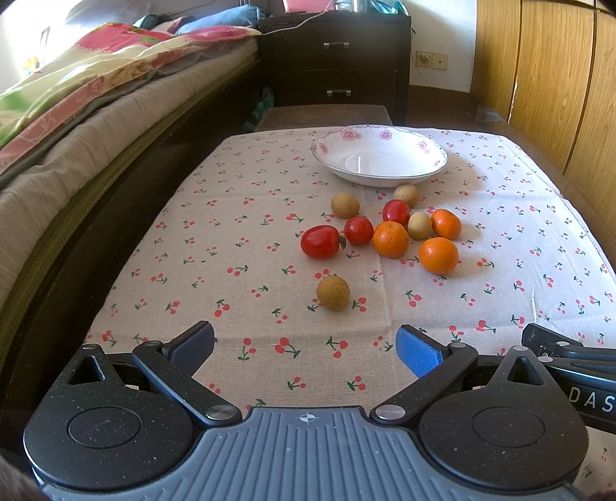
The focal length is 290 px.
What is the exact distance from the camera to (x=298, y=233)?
0.30 m

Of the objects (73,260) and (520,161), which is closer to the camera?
(73,260)

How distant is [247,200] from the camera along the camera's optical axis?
13.58 inches

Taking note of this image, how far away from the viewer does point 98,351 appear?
7.7cm

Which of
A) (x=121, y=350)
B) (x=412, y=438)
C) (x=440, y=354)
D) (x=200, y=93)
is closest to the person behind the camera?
(x=412, y=438)

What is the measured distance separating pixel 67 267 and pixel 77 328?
0.07 m

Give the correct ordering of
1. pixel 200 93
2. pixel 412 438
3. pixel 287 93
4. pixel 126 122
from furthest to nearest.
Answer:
pixel 287 93 > pixel 200 93 > pixel 126 122 > pixel 412 438

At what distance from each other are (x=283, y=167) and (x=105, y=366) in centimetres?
38.0

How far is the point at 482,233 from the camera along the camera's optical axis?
27.8 cm

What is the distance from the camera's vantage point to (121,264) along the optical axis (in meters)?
0.29

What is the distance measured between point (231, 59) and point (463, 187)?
2.203ft

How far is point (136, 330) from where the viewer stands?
218 mm

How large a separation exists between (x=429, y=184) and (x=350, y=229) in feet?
0.55

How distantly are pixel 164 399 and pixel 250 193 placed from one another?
1.058 ft

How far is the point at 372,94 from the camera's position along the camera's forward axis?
0.98 metres

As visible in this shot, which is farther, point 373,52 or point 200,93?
point 373,52

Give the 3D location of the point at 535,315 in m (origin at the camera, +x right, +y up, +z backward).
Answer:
(0.208, -0.049, -0.198)

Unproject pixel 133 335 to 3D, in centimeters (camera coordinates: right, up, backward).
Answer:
(-15.2, -6.5, -21.4)

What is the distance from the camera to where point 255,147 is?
1.563ft

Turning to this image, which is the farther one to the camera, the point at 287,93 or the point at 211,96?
the point at 287,93

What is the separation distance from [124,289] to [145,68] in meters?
0.38

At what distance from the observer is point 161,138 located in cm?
39.3

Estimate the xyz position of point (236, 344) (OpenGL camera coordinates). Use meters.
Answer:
(-0.055, -0.064, -0.212)
